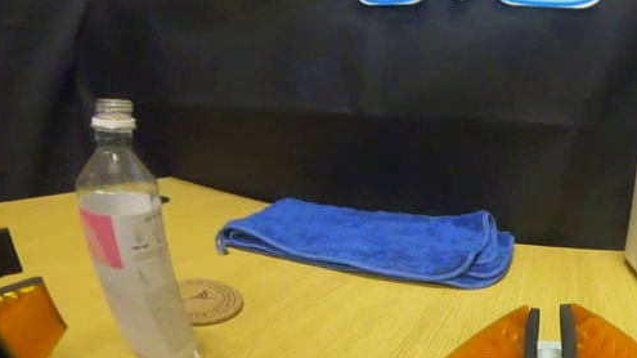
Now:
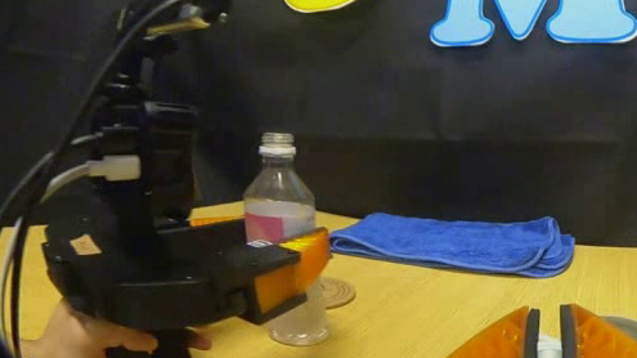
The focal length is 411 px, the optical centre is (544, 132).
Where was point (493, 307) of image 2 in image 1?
[414, 323]
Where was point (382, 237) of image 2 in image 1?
[285, 230]
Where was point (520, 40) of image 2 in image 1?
[460, 0]
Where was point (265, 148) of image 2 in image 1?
[98, 121]
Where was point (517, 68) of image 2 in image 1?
[455, 33]
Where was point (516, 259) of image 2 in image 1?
[441, 265]
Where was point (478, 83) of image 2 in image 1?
[407, 48]
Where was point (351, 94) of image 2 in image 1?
[266, 60]
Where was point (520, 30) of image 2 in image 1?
out of view
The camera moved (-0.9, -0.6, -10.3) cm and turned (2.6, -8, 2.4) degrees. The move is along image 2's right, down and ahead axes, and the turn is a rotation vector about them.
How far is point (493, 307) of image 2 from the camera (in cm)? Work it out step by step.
Match in image 1: (414, 323)
Lens distortion: too large to triangulate
Depth ≈ 39.9 cm
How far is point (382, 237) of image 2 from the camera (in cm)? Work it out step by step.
Match in image 1: (285, 230)
Lens distortion: too large to triangulate
Depth ≈ 54.0 cm
